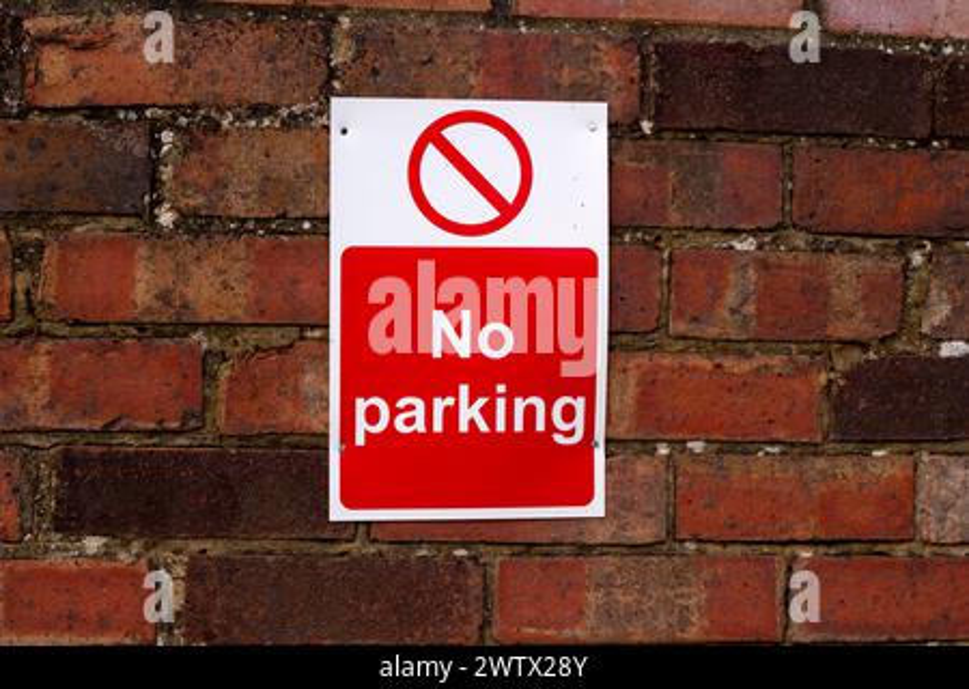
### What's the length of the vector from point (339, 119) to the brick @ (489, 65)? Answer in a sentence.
The segment joining point (339, 119) and the brick @ (489, 65) has a length of 113 millimeters.

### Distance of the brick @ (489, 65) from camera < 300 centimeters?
yes

